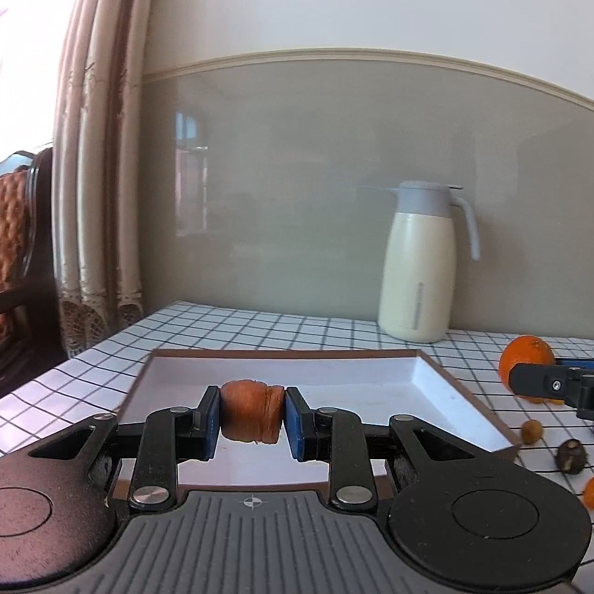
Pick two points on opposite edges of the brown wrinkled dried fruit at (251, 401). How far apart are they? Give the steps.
Physical size ≈ 2.5 cm
Endpoints: (249, 442), (253, 380)
Apparent size = sqrt((253 - 249)^2 + (442 - 380)^2) = 62 px
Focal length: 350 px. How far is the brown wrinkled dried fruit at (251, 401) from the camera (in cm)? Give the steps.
Depth = focal length * physical size / apparent size = 350 * 2.5 / 62 = 14.1 cm
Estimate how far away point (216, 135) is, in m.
0.681
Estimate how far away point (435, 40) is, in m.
0.487
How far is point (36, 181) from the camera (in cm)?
67.9
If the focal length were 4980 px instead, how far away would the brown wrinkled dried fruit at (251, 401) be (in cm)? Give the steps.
Depth = focal length * physical size / apparent size = 4980 * 2.5 / 62 = 200.8 cm
